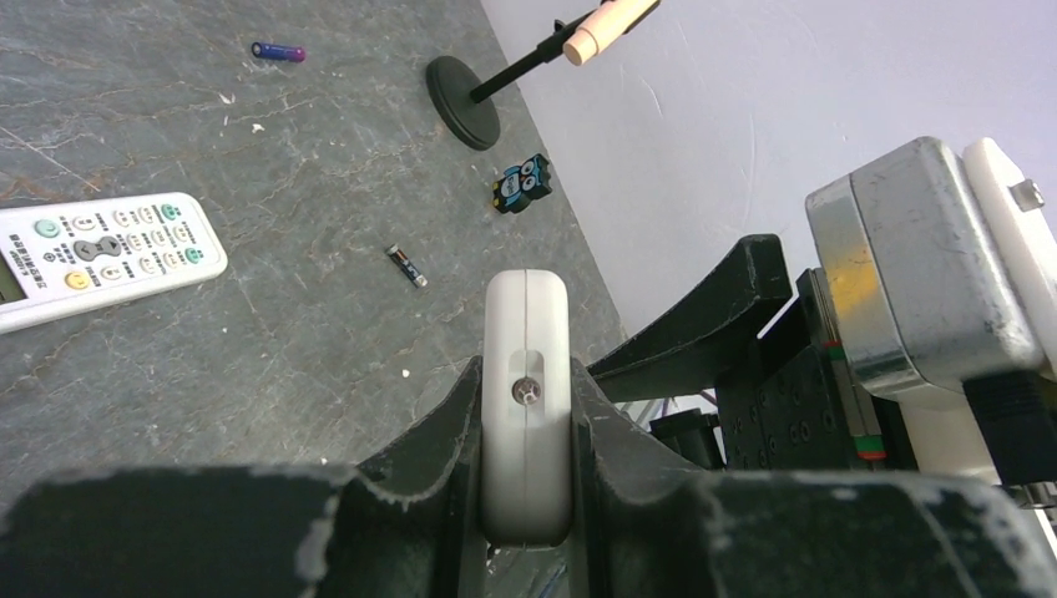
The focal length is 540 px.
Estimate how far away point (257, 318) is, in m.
0.322
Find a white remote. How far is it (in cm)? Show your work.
Location: (100, 252)
Edges: (89, 201), (115, 303)
Apparent size = sqrt((115 - 89)^2 + (303 - 201)^2) = 105 px
Real size: about 5.0 cm
Depth = focal length * real size / apparent size = 540 * 5.0 / 105 = 25.7 cm
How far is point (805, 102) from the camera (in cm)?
71.3
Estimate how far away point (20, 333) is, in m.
0.228
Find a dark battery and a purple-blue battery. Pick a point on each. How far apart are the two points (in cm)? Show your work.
Dark battery: pixel (394, 252), depth: about 43.7 cm
Purple-blue battery: pixel (266, 50), depth: about 39.5 cm
Offset in the image plane: about 17.0 cm
Depth offset = 43.7 - 39.5 = 4.2 cm
Total distance = sqrt(offset in the image plane^2 + depth offset^2) = sqrt(17.0^2 + 4.2^2) = 17.5 cm
